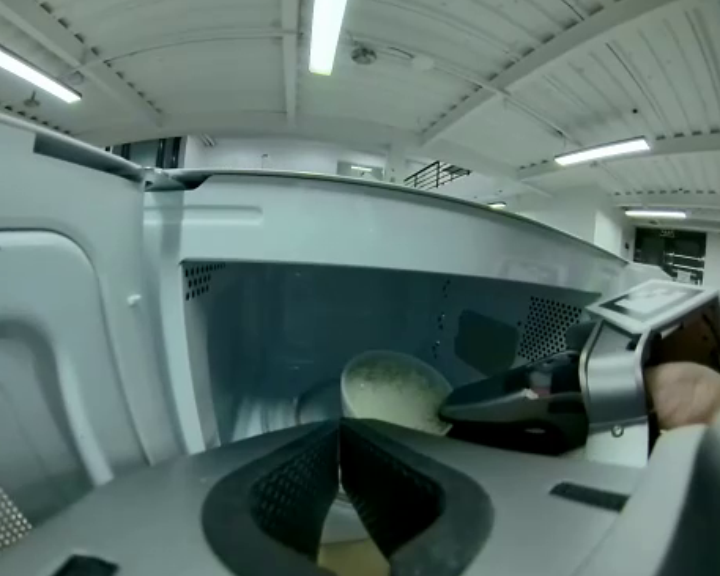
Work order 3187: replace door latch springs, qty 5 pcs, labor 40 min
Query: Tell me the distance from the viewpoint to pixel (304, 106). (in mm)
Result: About 2685 millimetres.
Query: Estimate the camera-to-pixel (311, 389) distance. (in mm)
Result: About 295 millimetres.
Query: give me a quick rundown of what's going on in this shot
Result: A microwave-like appliance stands open with its door swung to the left, and a pale bowl is inside. A second gripper with dark fingers reaches in from the right and is at the bowl's edge, while the camera's own gripper is at the bottom. Behind it is a big white room with strip lights on a ribbed ceiling.
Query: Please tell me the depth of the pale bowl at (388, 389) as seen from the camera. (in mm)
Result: About 187 millimetres.
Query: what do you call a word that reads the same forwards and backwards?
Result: It's called a palindrome, like "level".
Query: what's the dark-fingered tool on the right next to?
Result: It's right next to the pale bowl inside the open appliance.
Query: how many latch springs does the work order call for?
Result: 5 pcs
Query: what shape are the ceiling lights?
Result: long thin rectangles
